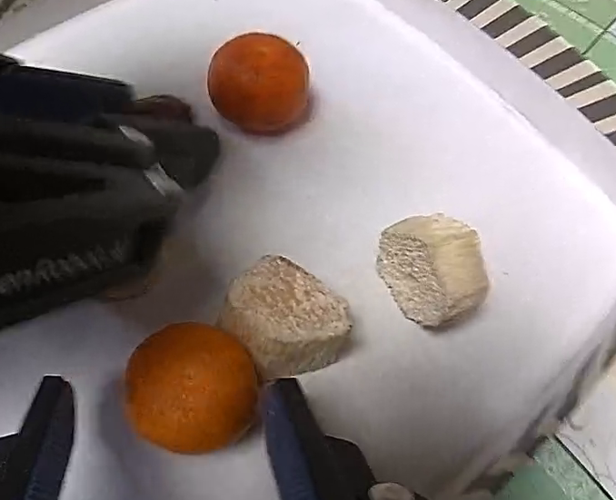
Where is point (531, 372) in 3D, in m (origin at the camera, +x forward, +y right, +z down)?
(0.146, 0.064, 0.033)

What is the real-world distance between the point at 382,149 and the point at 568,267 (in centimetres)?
7.1

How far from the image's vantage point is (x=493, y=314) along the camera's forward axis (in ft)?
0.504

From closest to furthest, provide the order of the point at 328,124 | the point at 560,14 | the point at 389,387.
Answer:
the point at 389,387 → the point at 328,124 → the point at 560,14

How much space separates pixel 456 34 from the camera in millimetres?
199

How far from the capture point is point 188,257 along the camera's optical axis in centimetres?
15.5

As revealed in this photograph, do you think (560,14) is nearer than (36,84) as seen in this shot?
No

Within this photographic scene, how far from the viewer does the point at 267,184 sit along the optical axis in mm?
170

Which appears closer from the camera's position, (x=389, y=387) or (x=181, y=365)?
(x=181, y=365)

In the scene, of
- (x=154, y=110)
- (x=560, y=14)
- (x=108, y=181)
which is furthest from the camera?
(x=560, y=14)

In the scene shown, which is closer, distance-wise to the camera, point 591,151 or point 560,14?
point 591,151

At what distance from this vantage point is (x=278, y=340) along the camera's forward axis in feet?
0.413

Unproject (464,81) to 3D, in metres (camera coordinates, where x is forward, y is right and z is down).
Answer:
(0.200, 0.062, -0.062)

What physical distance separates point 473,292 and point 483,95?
0.311ft

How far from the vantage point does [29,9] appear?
0.185m

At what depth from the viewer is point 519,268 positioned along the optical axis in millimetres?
162

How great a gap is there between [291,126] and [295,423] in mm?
110

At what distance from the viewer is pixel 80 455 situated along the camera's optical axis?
12.4 cm

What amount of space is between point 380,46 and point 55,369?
0.163 meters

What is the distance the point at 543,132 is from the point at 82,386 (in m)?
0.173

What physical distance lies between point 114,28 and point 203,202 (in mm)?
95

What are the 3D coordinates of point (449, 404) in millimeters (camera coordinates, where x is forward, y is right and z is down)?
(140, 38, 39)

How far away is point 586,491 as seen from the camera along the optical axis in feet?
0.431
